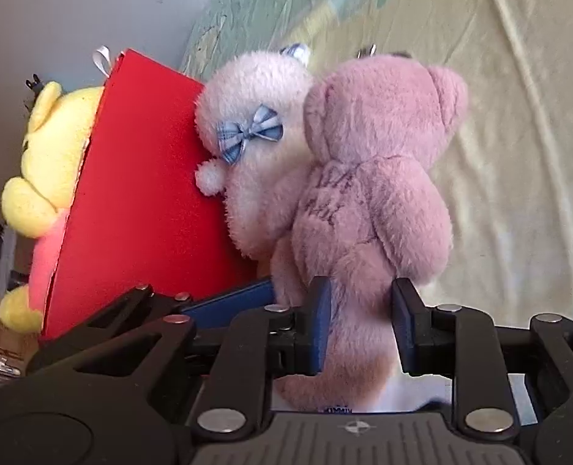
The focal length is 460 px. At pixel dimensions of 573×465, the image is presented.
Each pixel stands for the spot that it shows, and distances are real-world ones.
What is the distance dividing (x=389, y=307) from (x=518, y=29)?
0.449ft

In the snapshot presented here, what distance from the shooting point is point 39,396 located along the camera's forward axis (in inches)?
2.44

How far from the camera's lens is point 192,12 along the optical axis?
2.509ft

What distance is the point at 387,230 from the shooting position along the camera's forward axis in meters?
0.138

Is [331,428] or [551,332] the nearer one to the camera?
[331,428]

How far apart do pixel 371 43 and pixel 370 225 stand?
0.171m

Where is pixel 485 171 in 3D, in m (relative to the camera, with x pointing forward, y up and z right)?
(0.171, 0.024, 0.080)

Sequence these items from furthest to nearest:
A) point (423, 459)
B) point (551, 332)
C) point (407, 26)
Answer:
point (407, 26), point (551, 332), point (423, 459)

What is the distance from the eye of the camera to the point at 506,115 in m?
0.167

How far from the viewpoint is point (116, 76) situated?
271 millimetres

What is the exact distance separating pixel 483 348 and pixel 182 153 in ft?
0.813

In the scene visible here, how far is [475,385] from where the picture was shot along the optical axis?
6.6cm

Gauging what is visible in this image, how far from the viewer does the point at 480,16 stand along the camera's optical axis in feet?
0.630

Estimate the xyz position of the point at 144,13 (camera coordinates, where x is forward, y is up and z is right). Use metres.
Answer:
(0.774, 0.404, -0.286)

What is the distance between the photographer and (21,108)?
1117mm

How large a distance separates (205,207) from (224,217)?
0.015 metres

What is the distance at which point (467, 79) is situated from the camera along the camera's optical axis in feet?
0.625

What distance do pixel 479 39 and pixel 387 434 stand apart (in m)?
0.194

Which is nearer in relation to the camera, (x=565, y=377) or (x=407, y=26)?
(x=565, y=377)

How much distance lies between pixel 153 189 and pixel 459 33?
0.646ft

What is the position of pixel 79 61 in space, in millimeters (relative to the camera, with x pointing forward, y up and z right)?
(920, 368, -487)

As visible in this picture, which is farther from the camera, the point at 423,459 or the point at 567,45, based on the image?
the point at 567,45

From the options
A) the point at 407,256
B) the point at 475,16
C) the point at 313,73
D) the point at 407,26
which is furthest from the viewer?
the point at 313,73
